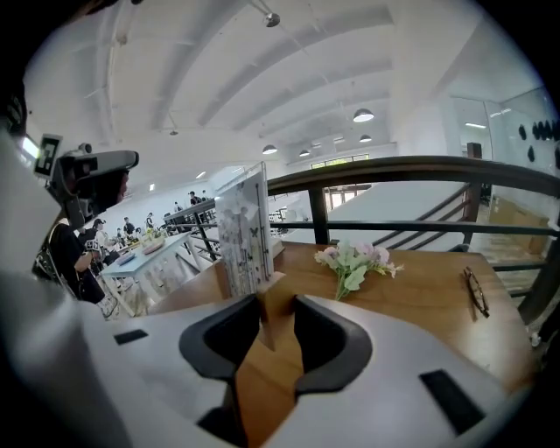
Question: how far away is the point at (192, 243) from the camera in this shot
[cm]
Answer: 134 centimeters

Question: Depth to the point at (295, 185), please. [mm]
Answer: 514 millimeters

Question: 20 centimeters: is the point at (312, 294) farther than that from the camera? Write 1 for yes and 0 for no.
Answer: 1

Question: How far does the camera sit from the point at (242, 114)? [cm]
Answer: 340 centimeters

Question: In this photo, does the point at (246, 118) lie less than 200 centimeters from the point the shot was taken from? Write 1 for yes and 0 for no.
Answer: 0

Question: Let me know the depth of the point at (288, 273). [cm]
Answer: 39 centimeters

